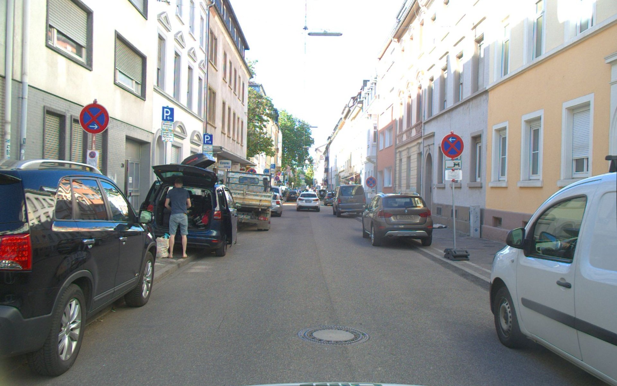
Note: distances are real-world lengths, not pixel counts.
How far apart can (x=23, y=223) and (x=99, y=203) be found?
157 centimetres

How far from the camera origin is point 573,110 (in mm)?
12380

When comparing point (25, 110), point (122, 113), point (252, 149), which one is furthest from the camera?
point (252, 149)

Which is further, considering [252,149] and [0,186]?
[252,149]

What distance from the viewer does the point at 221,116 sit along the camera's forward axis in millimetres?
34995

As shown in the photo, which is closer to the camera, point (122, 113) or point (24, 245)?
point (24, 245)

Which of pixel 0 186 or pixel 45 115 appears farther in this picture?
pixel 45 115

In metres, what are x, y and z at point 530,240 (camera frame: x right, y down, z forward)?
(2.11, 0.47, 5.04)

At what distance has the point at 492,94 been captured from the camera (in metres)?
17.3

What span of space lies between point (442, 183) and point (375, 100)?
70.4ft

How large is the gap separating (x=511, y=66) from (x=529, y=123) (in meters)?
2.08

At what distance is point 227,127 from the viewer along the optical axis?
37733mm

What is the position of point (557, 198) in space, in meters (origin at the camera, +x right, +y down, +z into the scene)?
(2.25, 0.08, 4.81)

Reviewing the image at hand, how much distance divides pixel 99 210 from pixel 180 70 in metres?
19.7

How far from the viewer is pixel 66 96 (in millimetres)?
12281

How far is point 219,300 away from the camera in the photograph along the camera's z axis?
7.37 metres

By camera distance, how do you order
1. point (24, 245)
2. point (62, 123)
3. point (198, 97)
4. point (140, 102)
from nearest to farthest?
point (24, 245) < point (62, 123) < point (140, 102) < point (198, 97)

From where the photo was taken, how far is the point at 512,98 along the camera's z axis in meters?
15.7

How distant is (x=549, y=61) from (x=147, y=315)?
1162 cm

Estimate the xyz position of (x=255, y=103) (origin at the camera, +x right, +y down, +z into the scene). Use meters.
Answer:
(-5.88, -8.36, 52.67)

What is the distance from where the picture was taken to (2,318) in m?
3.53

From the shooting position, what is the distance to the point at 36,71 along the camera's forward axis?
35.5ft

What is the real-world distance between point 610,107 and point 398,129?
23.9 meters
